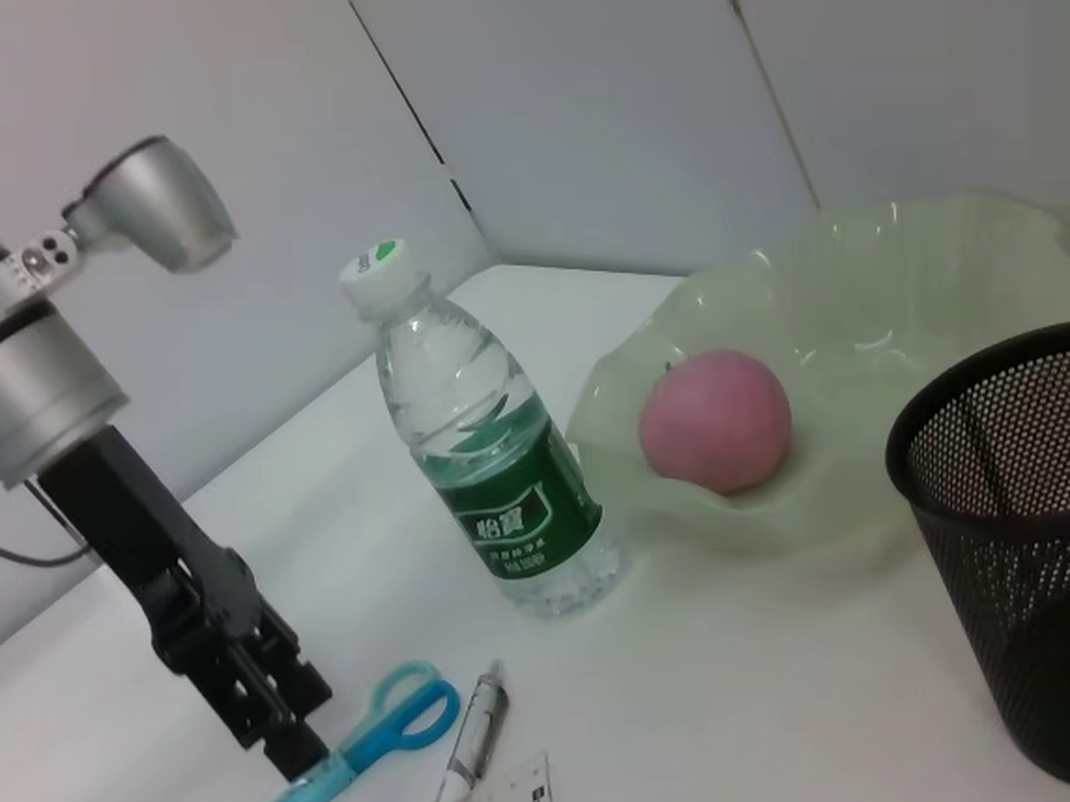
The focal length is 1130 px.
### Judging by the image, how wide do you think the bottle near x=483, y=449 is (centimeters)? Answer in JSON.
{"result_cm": 5.9}

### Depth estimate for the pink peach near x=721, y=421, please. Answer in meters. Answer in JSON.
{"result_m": 0.481}

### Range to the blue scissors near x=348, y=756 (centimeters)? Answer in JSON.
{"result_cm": 49.2}

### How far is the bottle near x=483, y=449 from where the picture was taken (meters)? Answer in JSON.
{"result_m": 0.463}

